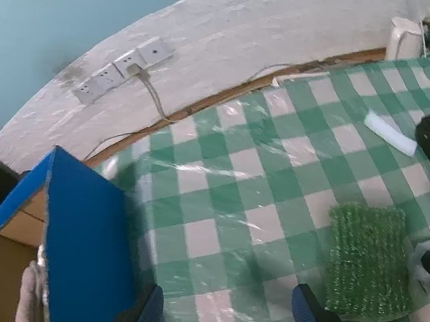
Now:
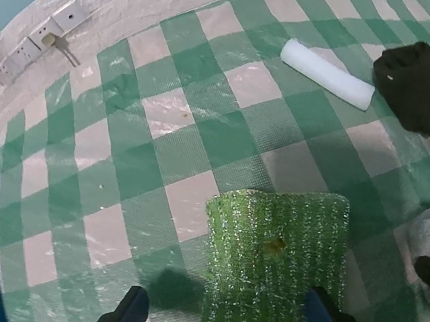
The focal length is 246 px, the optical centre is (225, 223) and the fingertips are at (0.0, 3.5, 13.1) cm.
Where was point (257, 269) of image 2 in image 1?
[360, 243]
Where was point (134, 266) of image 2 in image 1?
[286, 242]
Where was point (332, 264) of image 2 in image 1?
[398, 243]
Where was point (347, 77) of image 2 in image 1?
[401, 136]
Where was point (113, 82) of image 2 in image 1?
[256, 123]
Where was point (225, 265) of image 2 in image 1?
[342, 241]
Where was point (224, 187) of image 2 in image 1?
[338, 199]
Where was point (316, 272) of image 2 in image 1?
[390, 246]
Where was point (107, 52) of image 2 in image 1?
[247, 100]
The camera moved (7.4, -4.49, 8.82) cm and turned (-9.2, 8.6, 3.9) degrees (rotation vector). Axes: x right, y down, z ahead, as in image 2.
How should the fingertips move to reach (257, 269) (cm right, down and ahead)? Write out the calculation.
In image 1: (360, 243)
Lens distortion: large, but it has little effect on this depth
Without the rotation = (360, 243) rotated by (9.2, -8.6, -3.9) degrees = (315, 196)
Disparity in y = 196 - 269 = -73 px
Pixels from centre = 196 - 223 = -27 px
Depth = (focal length * move down - pixels from centre * move ahead) / disparity = (246 * (-4.49) - (-27) * 8.82) / (-73) = (-1104.54 - (-238.14)) / (-73) = -866.4 / (-73) = 11.9 cm
Right of the camera = (x - centre x) * depth / focal length = (257 - 225) * 11.9 / 246 = 1.5 cm
Down from the camera = (y - centre y) * depth / focal length = (269 - 223) * 11.9 / 246 = 2.2 cm
Offset = (right, down, depth) - fingertips = (1.5, 2.2, 11.9) - (0.0, 3.5, 13.1) = (1.5, -1.3, -1.2) cm
Between the fingers? maybe
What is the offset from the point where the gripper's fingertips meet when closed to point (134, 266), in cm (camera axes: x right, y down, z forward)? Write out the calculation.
In image 1: (286, 242)
Lens distortion: small
Without the rotation = (286, 242) rotated by (9.2, -8.6, -3.9) degrees = (248, 200)
Disparity in x = 248 - 134 = 114 px
Pixels from centre = 248 - 225 = 23 px
Depth = (focal length * move right - pixels from centre * move ahead) / disparity = (246 * 7.4 - 23 * 8.82) / 114 = (1820.4 - 202.86) / 114 = 1617.54 / 114 = 14.2 cm
Right of the camera ≈ -5.6 cm
Down from the camera ≈ 2.6 cm
Offset = (right, down, depth) - fingertips = (-5.6, 2.6, 14.2) - (0.0, 3.5, 13.1) = (-5.6, -0.9, 1.1) cm
Between the fingers? no
